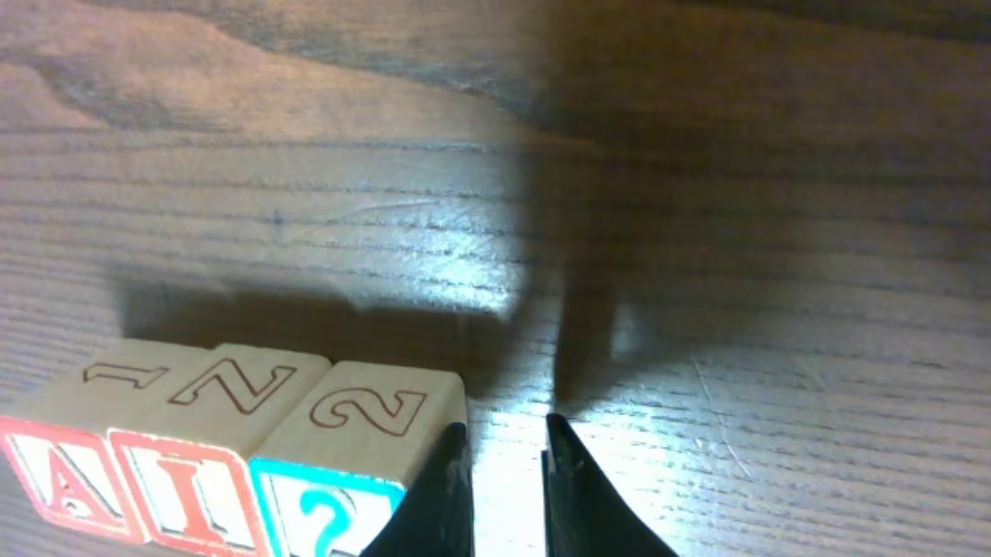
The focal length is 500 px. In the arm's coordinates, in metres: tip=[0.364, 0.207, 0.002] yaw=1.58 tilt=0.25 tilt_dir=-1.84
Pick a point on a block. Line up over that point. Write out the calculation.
Block: at (56, 423)
Where the gripper would land: (502, 423)
Gap right in the picture: about -0.080 m
Gap up in the picture: about 0.007 m
Picture right, in the arm's axes = (cos(yaw), sin(yaw)) = (cos(1.58), sin(1.58)) = (-0.009, 1.000)
Picture up, in the arm's axes = (-sin(yaw), cos(yaw)) = (-1.000, -0.009)
Move = gap right * picture right + gap up * picture up = -0.080 * (-0.009, 1.000) + 0.007 * (-1.000, -0.009) = (-0.006, -0.080) m
New position = tip + move = (0.364, 0.207) + (-0.006, -0.080) = (0.358, 0.127) m
Distance to move = sqrt((-0.006)^2 + (-0.080)^2) = 0.080 m
Lined up to begin with (within 0.02 m)? 0.080 >= 0.02, so no
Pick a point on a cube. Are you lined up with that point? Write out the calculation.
Cube: at (183, 446)
Where the gripper would land: (502, 423)
Gap right in the picture: about -0.051 m
Gap up in the picture: about 0.006 m, ignoring height (the point only appears below the landing spot because of the viewpoint)
Picture right, in the arm's axes = (cos(yaw), sin(yaw)) = (cos(1.58), sin(1.58)) = (-0.009, 1.000)
Picture up, in the arm's axes = (-sin(yaw), cos(yaw)) = (-1.000, -0.009)
Move = gap right * picture right + gap up * picture up = -0.051 * (-0.009, 1.000) + 0.006 * (-1.000, -0.009) = (-0.006, -0.051) m
New position = tip + move = (0.364, 0.207) + (-0.006, -0.051) = (0.358, 0.156) m
Distance to move = sqrt((-0.006)^2 + (-0.051)^2) = 0.051 m
Lined up (within 0.02 m)? 0.051 >= 0.02, so no
